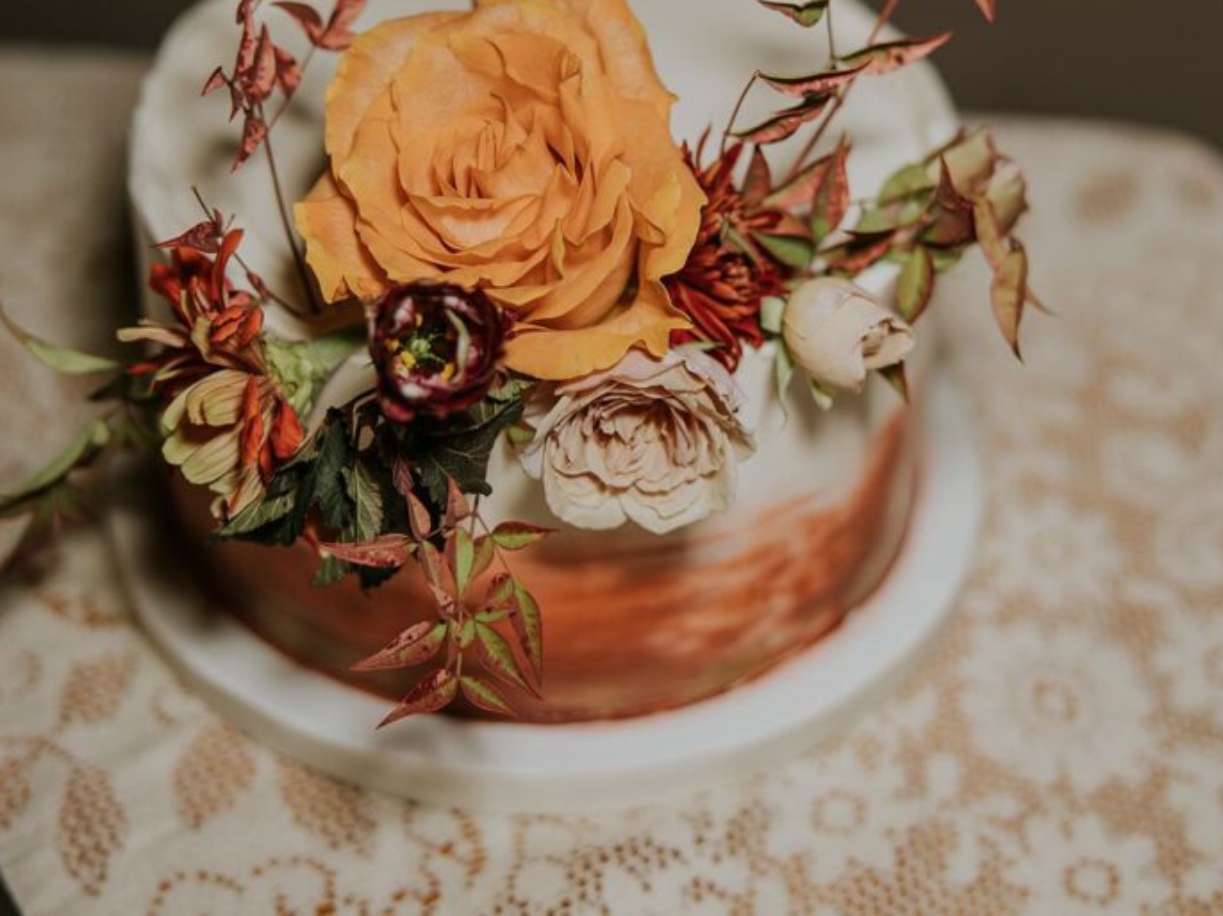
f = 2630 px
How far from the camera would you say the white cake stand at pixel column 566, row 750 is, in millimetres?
596

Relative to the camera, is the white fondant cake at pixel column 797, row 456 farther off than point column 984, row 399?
no

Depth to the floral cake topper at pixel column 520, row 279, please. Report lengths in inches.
20.4

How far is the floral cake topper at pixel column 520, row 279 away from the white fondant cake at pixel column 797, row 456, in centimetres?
8.9

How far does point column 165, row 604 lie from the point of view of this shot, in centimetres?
63.3

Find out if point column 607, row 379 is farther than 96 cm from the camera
no

